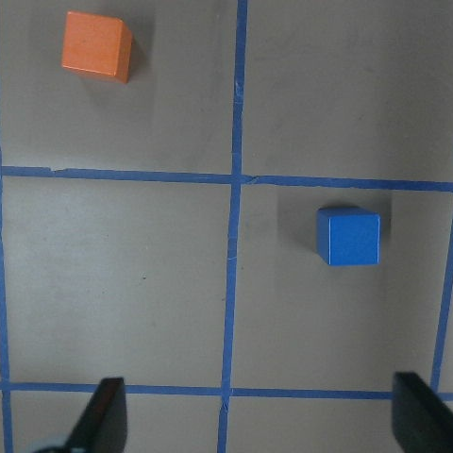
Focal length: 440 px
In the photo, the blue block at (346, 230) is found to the right of the gripper.
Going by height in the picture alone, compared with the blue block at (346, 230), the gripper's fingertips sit lower.
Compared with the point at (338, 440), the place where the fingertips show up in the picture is higher.
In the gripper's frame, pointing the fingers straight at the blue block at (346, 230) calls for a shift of 10.3 centimeters to the right and 2.6 centimeters up.
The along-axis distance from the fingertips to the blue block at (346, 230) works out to 25.7 centimeters.
